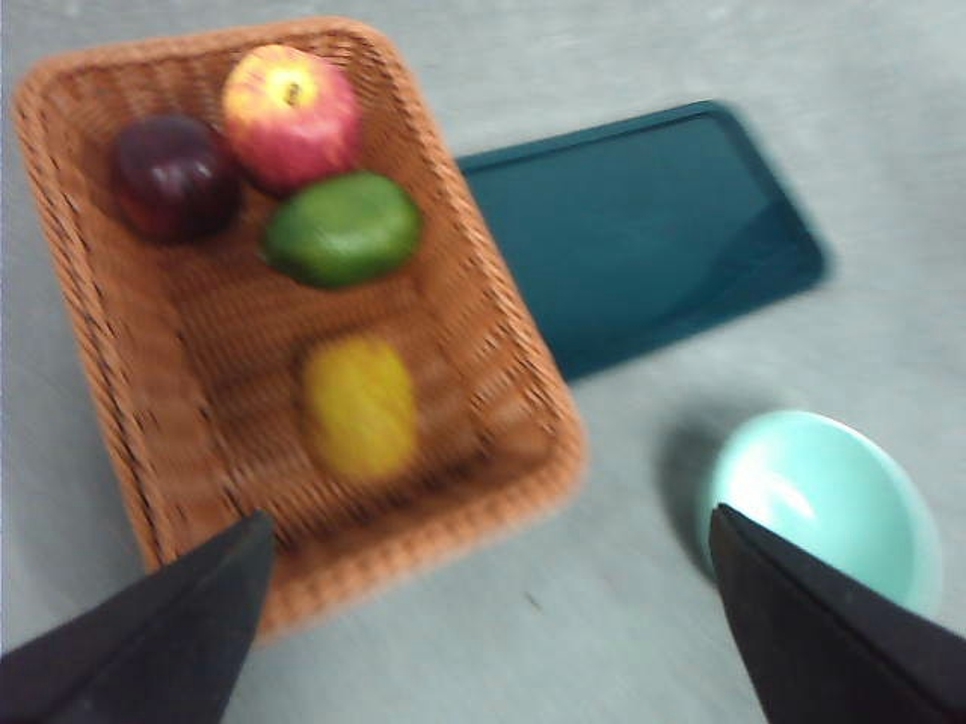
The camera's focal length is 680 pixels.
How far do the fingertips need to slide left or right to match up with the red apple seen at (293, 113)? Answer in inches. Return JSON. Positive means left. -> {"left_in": 4.0}
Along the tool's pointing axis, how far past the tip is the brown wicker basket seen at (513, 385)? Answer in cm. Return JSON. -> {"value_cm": 21.9}
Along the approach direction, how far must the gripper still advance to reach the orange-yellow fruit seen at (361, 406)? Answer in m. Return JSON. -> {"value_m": 0.182}
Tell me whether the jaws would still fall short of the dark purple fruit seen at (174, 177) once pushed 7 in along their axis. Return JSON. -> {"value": true}
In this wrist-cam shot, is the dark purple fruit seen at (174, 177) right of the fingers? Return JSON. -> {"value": false}
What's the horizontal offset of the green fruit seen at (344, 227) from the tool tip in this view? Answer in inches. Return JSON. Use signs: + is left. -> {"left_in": 3.0}
